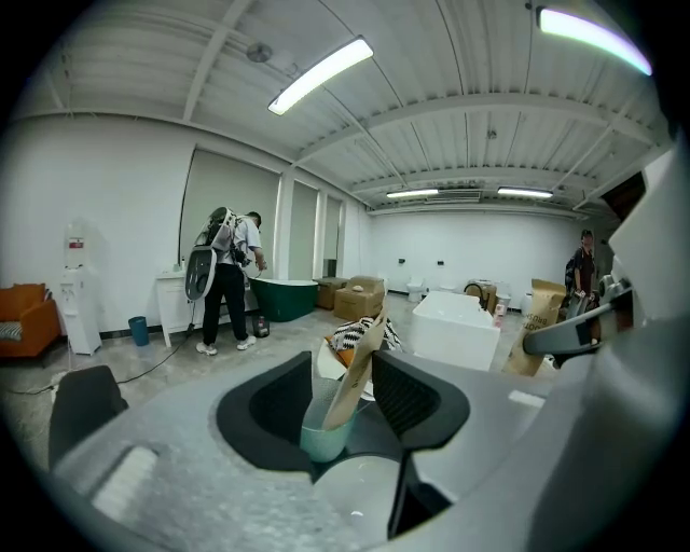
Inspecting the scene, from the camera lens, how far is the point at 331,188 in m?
3.739

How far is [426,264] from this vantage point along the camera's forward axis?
427.0cm

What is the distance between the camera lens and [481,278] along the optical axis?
3.398m

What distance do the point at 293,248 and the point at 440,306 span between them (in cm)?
274.8

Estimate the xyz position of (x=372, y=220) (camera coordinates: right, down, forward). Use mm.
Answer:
(959, -1764, 5213)

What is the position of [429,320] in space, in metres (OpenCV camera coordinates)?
(0.745, 0.411, 1.285)

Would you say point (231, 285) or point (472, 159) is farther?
point (472, 159)

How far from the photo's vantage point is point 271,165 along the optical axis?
97.12 inches

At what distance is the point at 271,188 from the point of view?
2.663 m

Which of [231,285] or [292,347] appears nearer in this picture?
[231,285]

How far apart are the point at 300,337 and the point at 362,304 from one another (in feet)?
3.453

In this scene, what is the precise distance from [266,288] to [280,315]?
468 mm

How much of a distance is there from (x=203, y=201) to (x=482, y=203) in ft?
18.809

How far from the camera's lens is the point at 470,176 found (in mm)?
2310

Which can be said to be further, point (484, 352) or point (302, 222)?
point (302, 222)

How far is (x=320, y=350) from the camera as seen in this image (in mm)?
1075

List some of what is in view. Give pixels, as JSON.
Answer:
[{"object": "toothbrush", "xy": [358, 362]}, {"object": "cup", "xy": [322, 439]}]

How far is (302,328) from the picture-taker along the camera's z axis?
2.189m
